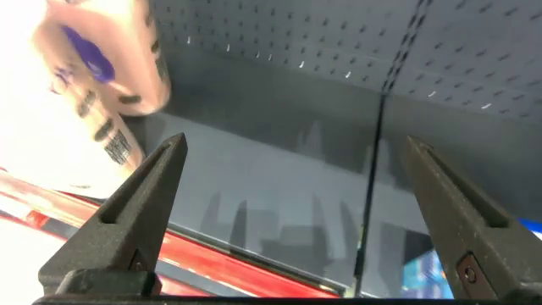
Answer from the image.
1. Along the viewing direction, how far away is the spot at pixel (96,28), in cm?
28.0 cm
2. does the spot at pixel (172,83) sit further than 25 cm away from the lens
yes
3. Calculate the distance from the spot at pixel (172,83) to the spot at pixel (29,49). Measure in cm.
24.6 cm
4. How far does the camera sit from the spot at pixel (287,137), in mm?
366 mm
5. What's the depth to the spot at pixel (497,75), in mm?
364 mm
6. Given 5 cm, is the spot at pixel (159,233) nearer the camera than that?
no
